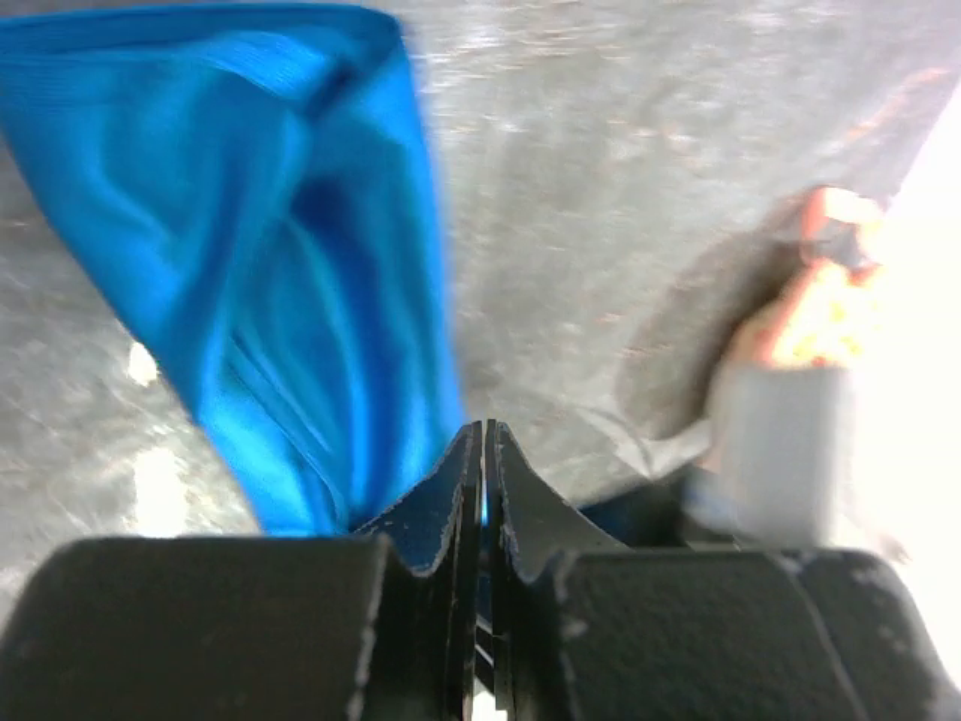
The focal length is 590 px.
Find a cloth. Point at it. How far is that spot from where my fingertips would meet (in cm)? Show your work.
Where the fingertips would meet: at (482, 436), depth ≈ 14.9 cm
Cloth: at (221, 156), depth ≈ 11.8 cm
Forward = object depth - fingertip depth = 11.8 - 14.9 = -3.1 cm
Right of the fingertips ≈ -5.2 cm
Down from the fingertips ≈ -6.0 cm
Distance = √(forward² + right² + down²) = √((-3.1)² + (-5.2)² + (-6.0)²) = 8.5 cm
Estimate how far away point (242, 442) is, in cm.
16.5
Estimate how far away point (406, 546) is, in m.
0.076
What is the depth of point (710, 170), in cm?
28.4
